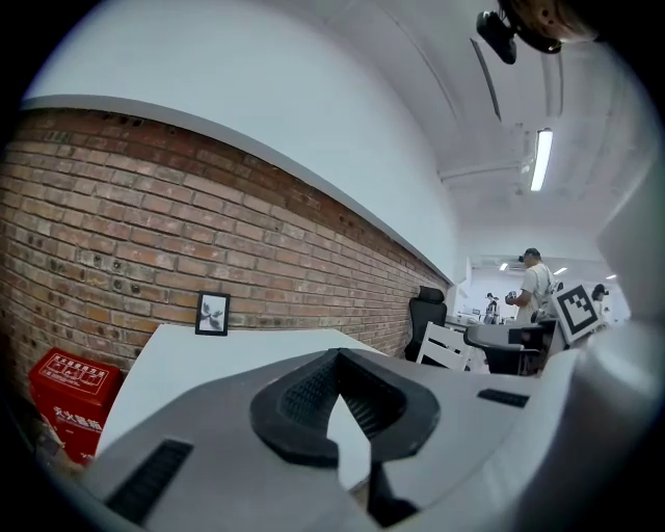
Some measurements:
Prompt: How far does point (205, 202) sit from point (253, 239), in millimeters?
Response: About 229mm apart.

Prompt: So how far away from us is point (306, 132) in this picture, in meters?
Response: The camera is 0.530m from point (306, 132).

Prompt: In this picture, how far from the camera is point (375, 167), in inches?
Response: Around 32.9in.

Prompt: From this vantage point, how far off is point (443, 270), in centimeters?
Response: It's about 198.3cm away.

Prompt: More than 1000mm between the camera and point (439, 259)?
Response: Yep.

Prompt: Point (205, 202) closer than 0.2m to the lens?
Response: Nope.

